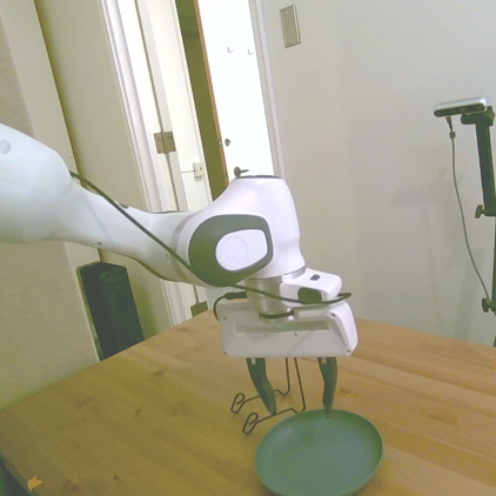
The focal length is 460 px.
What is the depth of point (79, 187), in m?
0.509
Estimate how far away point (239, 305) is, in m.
0.660
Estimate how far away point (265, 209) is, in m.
0.577
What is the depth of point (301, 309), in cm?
60.6
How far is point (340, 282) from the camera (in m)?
0.629
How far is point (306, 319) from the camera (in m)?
0.623
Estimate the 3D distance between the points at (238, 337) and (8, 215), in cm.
35.0
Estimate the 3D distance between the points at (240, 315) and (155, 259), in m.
0.143
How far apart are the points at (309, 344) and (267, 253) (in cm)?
15.2
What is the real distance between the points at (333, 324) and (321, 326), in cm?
1.8
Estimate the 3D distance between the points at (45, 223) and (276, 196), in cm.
26.2
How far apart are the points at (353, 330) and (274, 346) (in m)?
0.115
